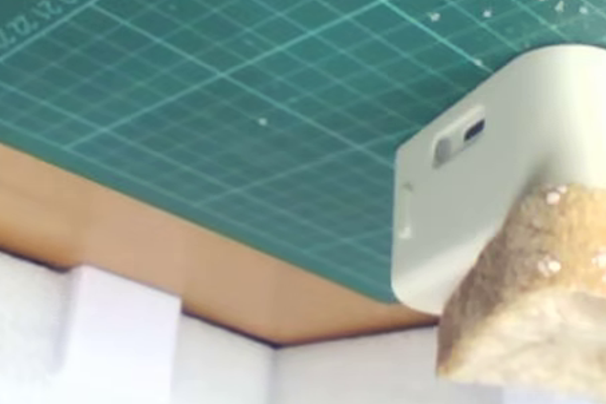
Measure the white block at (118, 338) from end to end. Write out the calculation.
Physical size: about 7.0 cm
Opposite edges: (111, 399), (126, 279)
Size in the image = sqrt((126 - 111)^2 + (399 - 279)^2) = 121 px
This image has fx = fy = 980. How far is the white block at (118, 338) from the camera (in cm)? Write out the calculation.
Distance from the camera = focal length * physical size / size in the image = 980 * 7.0 / 121 = 56.7 cm
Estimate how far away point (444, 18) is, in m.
0.315
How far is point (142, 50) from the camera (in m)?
0.356
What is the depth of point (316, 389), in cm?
64.2
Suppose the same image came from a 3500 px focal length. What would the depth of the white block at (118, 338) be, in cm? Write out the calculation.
Distance from the camera = focal length * physical size / size in the image = 3500 * 7.0 / 121 = 202.5 cm
